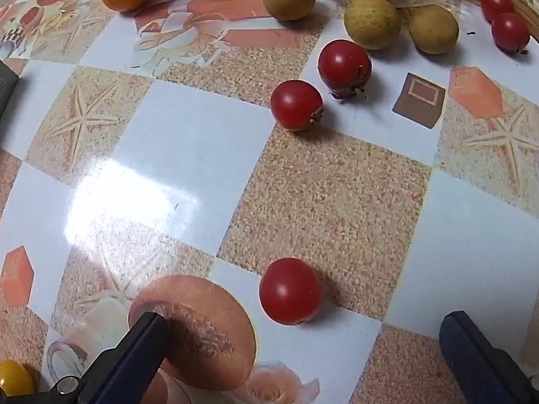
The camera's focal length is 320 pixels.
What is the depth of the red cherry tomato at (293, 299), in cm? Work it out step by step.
Physical size ≈ 2.2 cm
Edge pixels: (280, 258), (301, 323)
Size in pixels = √((301 - 280)² + (323 - 258)²) = 68 px
Depth = focal length · physical size / size in pixels = 320 · 2.2 / 68 = 10.4 cm
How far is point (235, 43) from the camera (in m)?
0.137
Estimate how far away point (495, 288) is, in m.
0.113
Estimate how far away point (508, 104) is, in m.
0.130
